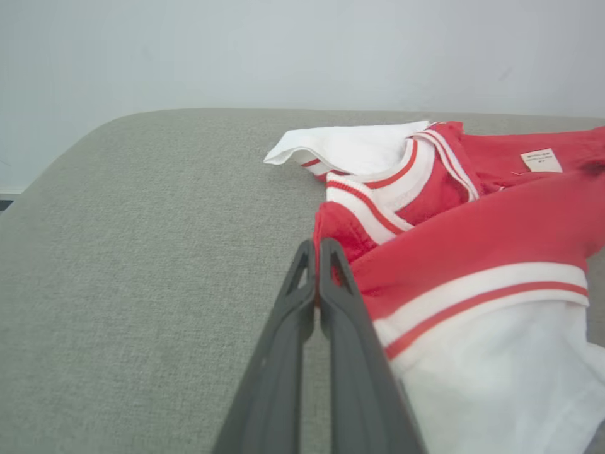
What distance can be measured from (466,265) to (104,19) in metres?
0.615

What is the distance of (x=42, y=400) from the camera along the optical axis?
0.168m

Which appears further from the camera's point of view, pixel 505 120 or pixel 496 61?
pixel 496 61

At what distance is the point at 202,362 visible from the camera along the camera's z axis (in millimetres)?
173

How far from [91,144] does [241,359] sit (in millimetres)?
342

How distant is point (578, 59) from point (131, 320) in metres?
0.667

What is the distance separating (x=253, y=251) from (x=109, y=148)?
0.251 meters

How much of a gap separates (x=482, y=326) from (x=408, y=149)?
14.0 centimetres

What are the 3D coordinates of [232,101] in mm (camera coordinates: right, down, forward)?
(-122, -221, 548)

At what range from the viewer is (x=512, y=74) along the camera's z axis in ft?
1.541

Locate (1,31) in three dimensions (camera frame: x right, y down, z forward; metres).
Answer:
(-0.499, -0.324, 0.501)

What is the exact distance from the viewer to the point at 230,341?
0.588 ft

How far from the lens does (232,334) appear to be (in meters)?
0.182

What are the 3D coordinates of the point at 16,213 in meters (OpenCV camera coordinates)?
(-0.268, -0.013, 0.286)

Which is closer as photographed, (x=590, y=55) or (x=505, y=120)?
(x=505, y=120)

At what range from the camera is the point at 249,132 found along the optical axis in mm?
343

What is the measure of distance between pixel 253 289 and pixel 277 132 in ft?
0.666

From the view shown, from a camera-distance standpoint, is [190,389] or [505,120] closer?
[190,389]

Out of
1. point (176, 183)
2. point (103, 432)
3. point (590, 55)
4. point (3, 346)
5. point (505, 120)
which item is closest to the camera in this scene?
point (103, 432)

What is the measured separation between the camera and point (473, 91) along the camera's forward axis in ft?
1.619

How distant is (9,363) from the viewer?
183mm

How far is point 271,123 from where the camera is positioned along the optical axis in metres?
0.358

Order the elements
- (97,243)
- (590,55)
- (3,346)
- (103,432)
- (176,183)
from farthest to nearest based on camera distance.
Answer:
1. (590,55)
2. (176,183)
3. (97,243)
4. (3,346)
5. (103,432)
